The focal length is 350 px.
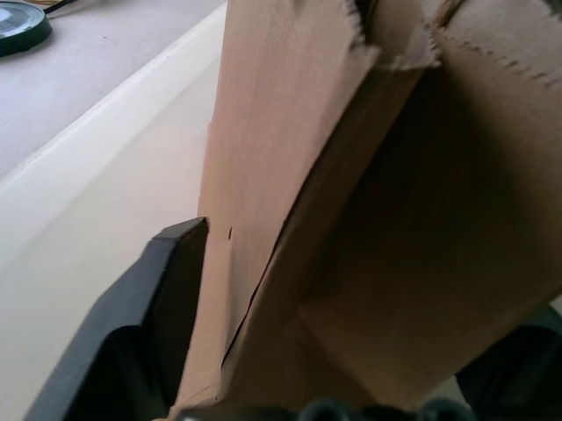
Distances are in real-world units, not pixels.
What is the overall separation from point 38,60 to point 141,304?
0.388 m

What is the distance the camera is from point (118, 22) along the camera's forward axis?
1.343ft

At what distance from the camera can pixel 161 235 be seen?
8.0 cm

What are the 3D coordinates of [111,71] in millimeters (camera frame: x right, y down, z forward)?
(-162, -137, 331)

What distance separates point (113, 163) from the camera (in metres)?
0.242

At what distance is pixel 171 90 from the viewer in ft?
1.021

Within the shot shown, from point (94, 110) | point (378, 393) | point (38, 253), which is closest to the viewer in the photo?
point (378, 393)

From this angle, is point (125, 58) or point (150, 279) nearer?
point (150, 279)

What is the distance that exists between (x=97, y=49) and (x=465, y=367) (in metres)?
0.422

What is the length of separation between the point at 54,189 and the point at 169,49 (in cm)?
21.6

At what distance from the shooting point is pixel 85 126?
0.269 metres

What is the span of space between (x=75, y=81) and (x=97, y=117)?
0.071 metres

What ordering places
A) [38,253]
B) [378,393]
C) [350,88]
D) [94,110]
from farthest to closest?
[94,110] → [38,253] → [378,393] → [350,88]

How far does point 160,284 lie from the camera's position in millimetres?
65

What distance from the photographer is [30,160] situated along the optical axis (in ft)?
0.791

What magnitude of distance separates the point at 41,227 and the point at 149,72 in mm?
196

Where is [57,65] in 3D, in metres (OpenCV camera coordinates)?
(-0.217, -0.145, 0.334)

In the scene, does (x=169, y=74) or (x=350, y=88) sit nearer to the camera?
(x=350, y=88)

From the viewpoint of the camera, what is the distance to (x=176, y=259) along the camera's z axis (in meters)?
0.072

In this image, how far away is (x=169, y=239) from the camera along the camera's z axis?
76 mm

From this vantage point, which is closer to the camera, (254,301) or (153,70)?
(254,301)

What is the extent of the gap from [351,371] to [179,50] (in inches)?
14.67

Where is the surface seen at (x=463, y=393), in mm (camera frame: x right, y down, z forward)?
(38, 37, 71)
